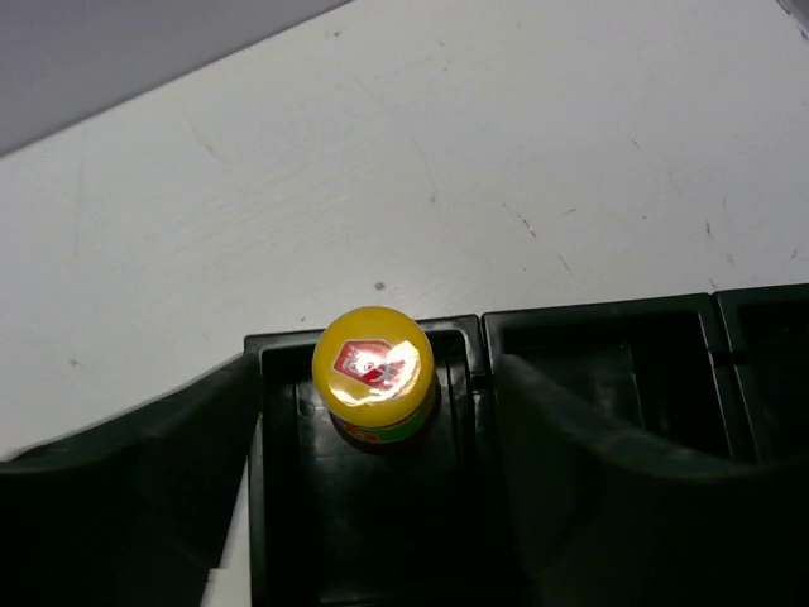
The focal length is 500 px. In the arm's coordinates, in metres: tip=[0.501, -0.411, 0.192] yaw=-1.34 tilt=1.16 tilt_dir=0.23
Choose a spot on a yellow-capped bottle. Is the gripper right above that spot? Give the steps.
Yellow-capped bottle: pixel (373, 366)
Going straight down, the gripper lands at: (377, 364)
Error right in the picture ≈ -0.001 m
Error up in the picture ≈ -0.004 m
Picture right, in the arm's axes = (cos(yaw), sin(yaw)) = (cos(-1.34), sin(-1.34)) = (0.229, -0.973)
Picture up, in the arm's axes = (-sin(yaw), cos(yaw)) = (0.973, 0.229)
Move = error right × picture right + error up × picture up = -0.001 × (0.229, -0.973) + (-0.004) × (0.973, 0.229) = (-0.004, 0.000) m
Goal = tip + move = (0.501, -0.411) + (-0.004, 0.000) = (0.497, -0.411) m
Distance to move = √((-0.004)² + 0.000²) = 0.004 m
Lined up (within 0.02 m)? 0.004 < 0.02, so yes
